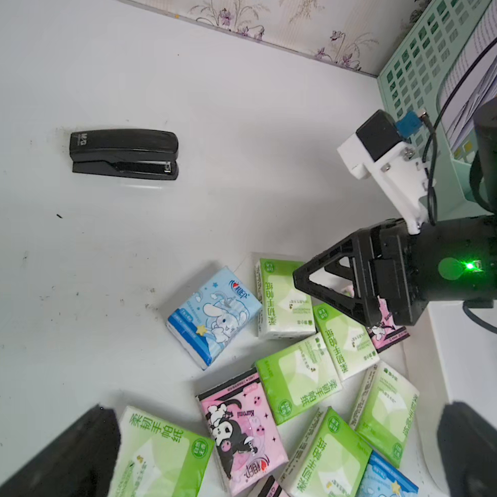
**Would you mind estimating how wide the box seen at column 234, row 405 is?**
approximately 1.9 inches

**Which is farther out, the blue pack seen at column 207, row 321 or the light green pack seen at column 163, row 456?**
the blue pack

**Judging by the image, how wide do you think the blue pack seen at column 207, row 321 is?**
approximately 2.1 inches

**Which is at less depth: the black stapler seen at column 130, row 151 or the box seen at column 234, row 405?**
the box

**Before I do anything, I need to know how wide the black stapler seen at column 130, row 151 is.**
approximately 1.8 inches

